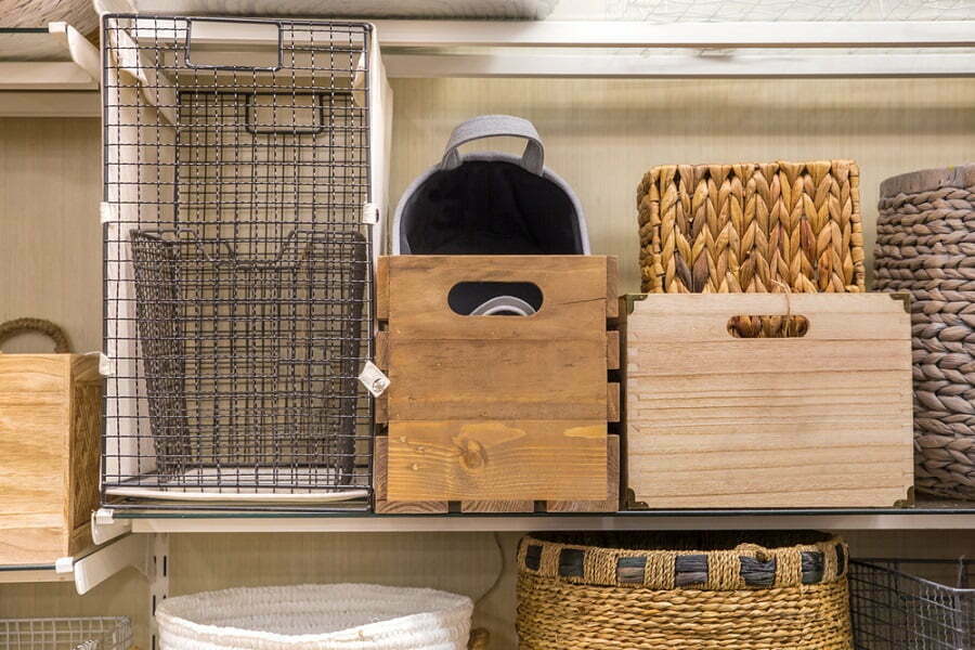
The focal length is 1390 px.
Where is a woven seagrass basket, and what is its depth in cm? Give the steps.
Pixel: (752, 230)
Endpoints: (641, 230), (860, 232)
Size in pixels = √((860 − 641)² + (232 − 230)²) = 219 px
Physical size ≈ 24.9 cm
Depth = focal length × physical size / size in pixels = 1390 × 24.9 / 219 = 158.0 cm
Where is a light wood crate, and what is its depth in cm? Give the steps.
Pixel: (768, 402)
Endpoints: (627, 402), (909, 402)
Size in pixels = 909 − 627 = 282 px
Physical size ≈ 30.6 cm
Depth = focal length × physical size / size in pixels = 1390 × 30.6 / 282 = 150.8 cm
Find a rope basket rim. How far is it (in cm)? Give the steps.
Pixel: (686, 560)
Endpoints: (517, 560), (845, 560)
Size in pixels = 845 − 517 = 328 px
Physical size ≈ 35.8 cm
Depth = focal length × physical size / size in pixels = 1390 × 35.8 / 328 = 151.7 cm
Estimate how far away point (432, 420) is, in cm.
148.7
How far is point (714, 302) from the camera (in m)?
1.521
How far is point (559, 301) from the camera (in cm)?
149.6
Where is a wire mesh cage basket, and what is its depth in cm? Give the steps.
Pixel: (241, 262)
Endpoints: (236, 505), (241, 20)
Size in pixels = √((241 − 236)² + (505 − 20)²) = 485 px
Physical size ≈ 57.1 cm
Depth = focal length × physical size / size in pixels = 1390 × 57.1 / 485 = 163.6 cm
